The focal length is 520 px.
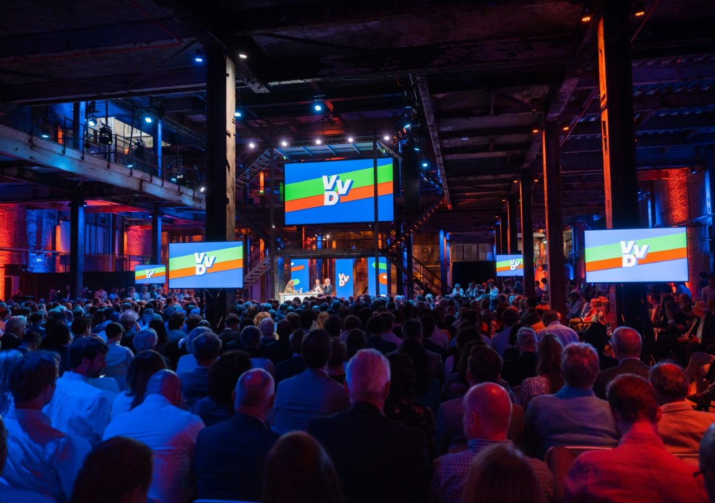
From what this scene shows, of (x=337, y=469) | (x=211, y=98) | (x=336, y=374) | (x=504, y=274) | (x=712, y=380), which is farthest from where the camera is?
(x=504, y=274)

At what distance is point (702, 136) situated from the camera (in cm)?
1506

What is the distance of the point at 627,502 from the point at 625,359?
2537mm

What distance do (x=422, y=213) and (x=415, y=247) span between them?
13.2 metres

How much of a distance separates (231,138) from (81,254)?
16.9m

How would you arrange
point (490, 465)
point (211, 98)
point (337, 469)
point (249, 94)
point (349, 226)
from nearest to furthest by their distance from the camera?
point (490, 465), point (337, 469), point (211, 98), point (249, 94), point (349, 226)

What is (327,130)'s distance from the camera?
861 inches

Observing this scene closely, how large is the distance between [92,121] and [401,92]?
12947 millimetres

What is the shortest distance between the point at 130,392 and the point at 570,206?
26.3 m

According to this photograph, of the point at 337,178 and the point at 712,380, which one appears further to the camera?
the point at 337,178

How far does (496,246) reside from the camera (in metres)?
31.7

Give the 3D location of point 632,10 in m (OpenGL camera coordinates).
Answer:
(3.78, 3.31, -7.19)

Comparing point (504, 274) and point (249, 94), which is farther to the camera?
point (504, 274)

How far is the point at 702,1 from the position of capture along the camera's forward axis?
24.7ft

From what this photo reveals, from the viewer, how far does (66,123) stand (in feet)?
63.8

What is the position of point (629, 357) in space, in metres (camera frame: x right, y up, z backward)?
(2.21, -0.86, -4.25)

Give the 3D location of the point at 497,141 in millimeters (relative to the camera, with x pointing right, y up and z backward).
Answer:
(3899, 3062, -14516)

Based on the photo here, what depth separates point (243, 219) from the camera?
24.7 metres

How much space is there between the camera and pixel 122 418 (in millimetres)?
2812

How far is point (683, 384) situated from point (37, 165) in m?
18.4

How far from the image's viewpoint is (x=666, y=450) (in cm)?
213

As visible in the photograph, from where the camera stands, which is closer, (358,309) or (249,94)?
(358,309)

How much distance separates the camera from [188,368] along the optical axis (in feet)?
16.9
